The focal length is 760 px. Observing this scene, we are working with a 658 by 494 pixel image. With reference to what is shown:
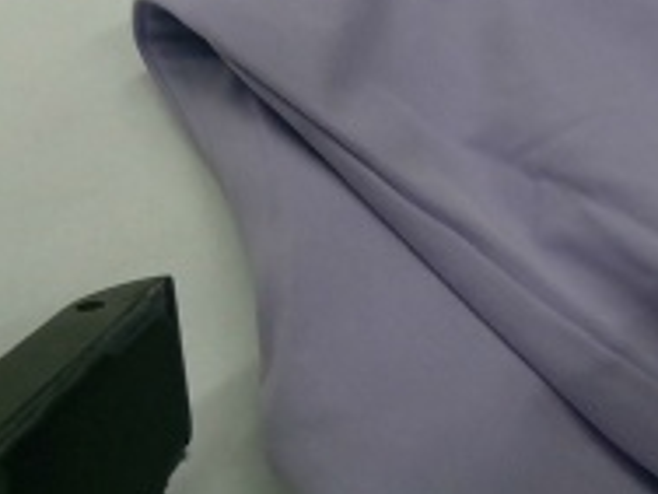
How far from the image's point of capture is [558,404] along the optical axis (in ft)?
0.312

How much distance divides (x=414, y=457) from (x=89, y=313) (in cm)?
4.0

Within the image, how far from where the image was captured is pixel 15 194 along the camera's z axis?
0.132 m

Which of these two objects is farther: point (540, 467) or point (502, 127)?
point (502, 127)

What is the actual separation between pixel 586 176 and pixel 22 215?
3.48 inches

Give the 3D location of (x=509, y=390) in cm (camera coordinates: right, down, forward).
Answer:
(2.3, 1.9, 9.5)

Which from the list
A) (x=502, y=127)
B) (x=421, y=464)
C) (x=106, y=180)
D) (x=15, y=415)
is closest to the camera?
(x=15, y=415)

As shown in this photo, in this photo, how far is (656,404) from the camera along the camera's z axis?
92 millimetres

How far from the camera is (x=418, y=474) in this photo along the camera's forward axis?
0.091 meters

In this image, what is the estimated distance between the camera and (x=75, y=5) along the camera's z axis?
0.148 metres

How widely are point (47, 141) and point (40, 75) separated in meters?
0.014

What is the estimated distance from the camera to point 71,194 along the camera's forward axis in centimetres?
13.2

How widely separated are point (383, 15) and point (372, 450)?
0.068 metres

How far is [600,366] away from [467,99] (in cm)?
4.6

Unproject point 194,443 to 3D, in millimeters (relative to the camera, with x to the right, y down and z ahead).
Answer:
(-19, 29, 115)

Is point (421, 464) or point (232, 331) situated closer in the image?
point (421, 464)

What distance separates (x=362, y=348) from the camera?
3.84 inches

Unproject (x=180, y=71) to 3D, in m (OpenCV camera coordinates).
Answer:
(-0.024, -0.029, 0.133)

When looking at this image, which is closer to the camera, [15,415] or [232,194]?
[15,415]

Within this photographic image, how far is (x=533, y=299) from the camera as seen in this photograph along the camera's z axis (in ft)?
0.323

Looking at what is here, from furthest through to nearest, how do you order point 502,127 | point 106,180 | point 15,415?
point 106,180 → point 502,127 → point 15,415

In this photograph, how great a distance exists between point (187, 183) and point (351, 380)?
0.053 meters

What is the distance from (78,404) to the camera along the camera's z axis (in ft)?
0.240
